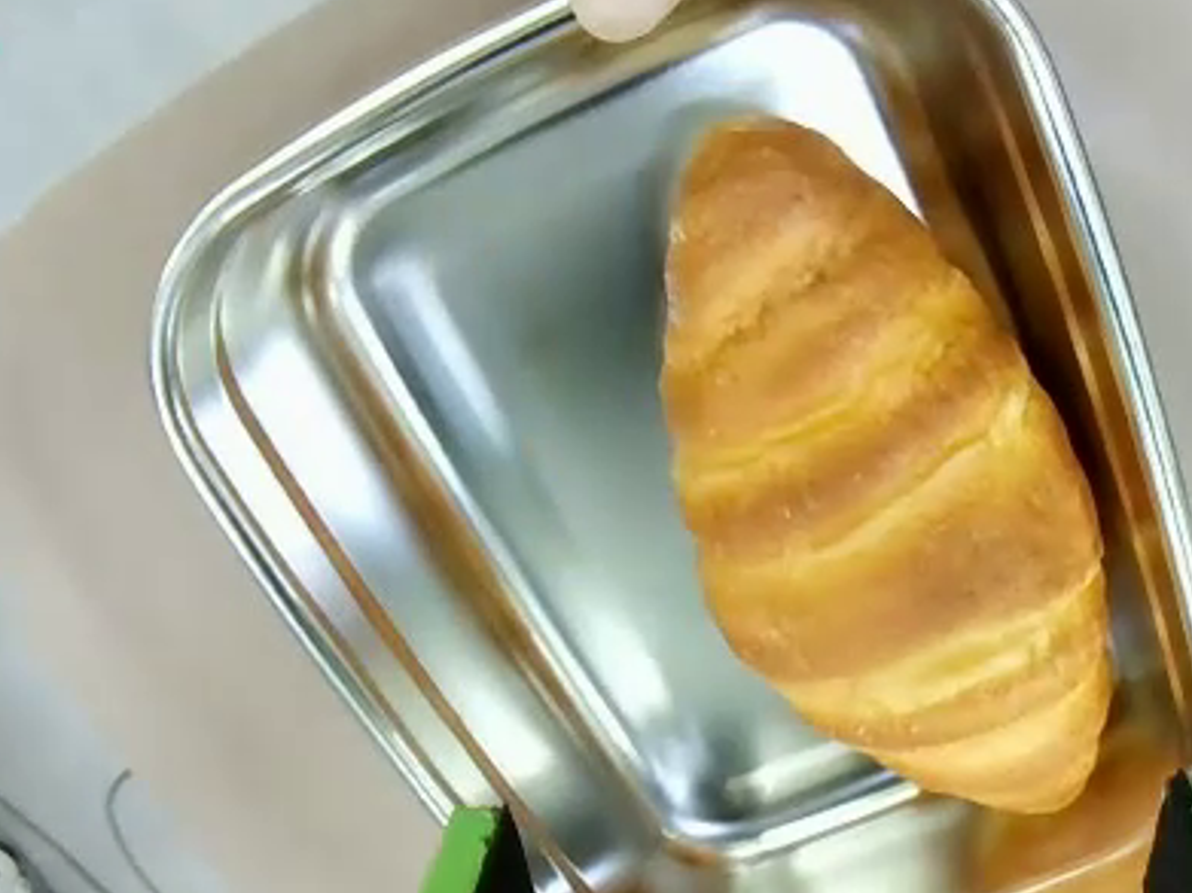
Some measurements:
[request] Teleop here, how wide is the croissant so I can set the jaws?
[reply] approx. 6.1 centimeters
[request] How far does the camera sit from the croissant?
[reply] approx. 16.5 centimeters
